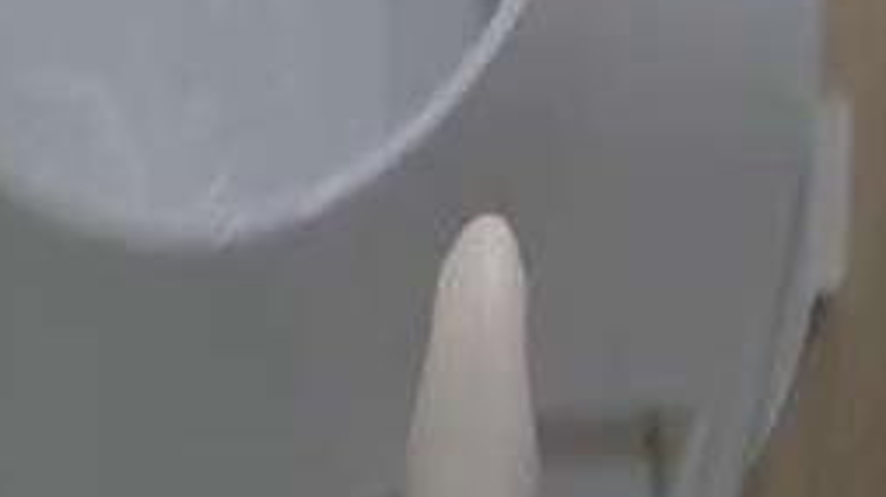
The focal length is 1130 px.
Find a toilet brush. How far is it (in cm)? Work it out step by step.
Pixel: (478, 442)
Endpoints: (403, 471), (539, 479)
Apparent size = sqrt((539 - 403)^2 + (479 - 471)^2) = 136 px
Physical size: about 2.2 cm
Depth = focal length * physical size / apparent size = 1130 * 2.2 / 136 = 18.3 cm
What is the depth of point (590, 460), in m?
0.311
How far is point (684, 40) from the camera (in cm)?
29.5
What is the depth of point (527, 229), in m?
0.280
